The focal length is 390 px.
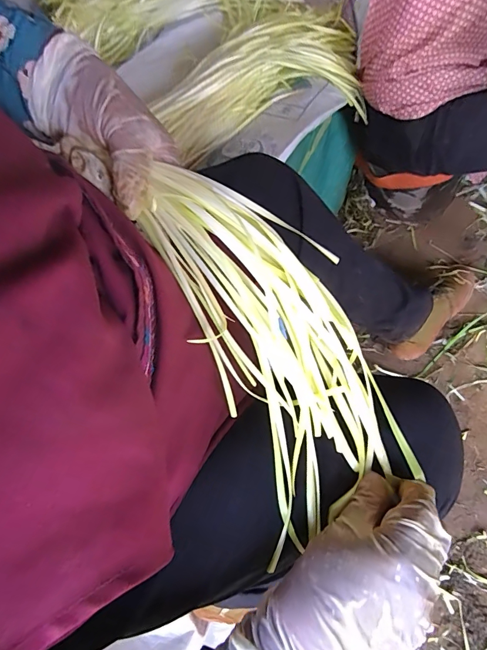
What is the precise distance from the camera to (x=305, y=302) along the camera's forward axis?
0.925ft

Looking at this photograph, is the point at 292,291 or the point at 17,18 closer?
the point at 292,291

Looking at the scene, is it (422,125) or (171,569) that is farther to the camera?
(422,125)

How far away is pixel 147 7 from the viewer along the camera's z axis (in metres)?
0.879

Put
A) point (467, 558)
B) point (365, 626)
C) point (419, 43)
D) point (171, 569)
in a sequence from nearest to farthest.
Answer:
1. point (365, 626)
2. point (171, 569)
3. point (467, 558)
4. point (419, 43)

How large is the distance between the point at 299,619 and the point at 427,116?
0.710m

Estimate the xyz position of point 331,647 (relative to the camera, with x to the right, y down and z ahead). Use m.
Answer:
(0.048, 0.178, 0.189)

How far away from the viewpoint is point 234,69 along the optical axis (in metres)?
0.674

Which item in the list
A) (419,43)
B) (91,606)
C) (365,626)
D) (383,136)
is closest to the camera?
(91,606)

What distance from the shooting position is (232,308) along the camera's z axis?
0.292 meters

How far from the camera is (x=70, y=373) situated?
18.6 cm

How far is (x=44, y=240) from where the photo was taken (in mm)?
206

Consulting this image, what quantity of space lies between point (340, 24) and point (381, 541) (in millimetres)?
849

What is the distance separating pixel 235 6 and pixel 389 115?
0.385 meters

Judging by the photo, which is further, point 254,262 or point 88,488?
point 254,262

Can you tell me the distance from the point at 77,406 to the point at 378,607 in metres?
0.190

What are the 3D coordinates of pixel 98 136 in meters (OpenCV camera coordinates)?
(-0.099, -0.130, 0.317)

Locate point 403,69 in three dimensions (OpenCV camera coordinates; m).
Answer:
(0.249, -0.382, 0.633)

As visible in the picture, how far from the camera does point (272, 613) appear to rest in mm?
206

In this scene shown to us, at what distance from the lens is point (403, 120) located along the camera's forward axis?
66.9 centimetres

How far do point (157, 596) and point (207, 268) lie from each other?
0.805ft

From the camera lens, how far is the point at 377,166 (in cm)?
83.6

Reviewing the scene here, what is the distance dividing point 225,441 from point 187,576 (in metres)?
0.102
